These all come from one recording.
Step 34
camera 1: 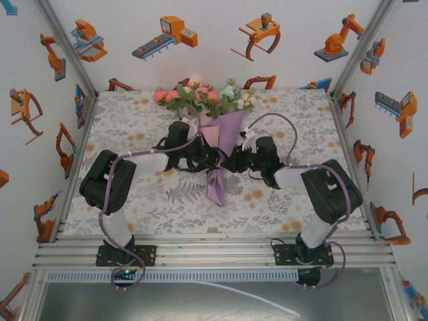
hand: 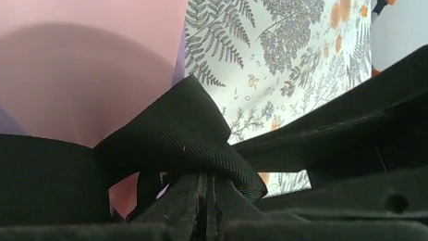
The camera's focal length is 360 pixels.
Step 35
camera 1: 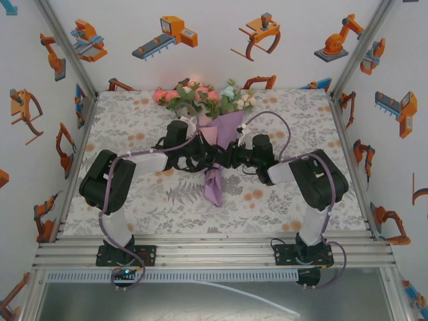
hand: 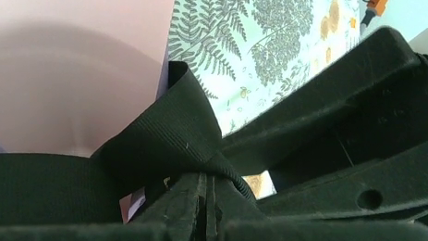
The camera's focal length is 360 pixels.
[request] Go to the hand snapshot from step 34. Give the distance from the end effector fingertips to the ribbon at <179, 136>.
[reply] 40 millimeters
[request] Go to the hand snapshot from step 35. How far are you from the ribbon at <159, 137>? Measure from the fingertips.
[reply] 35 millimeters
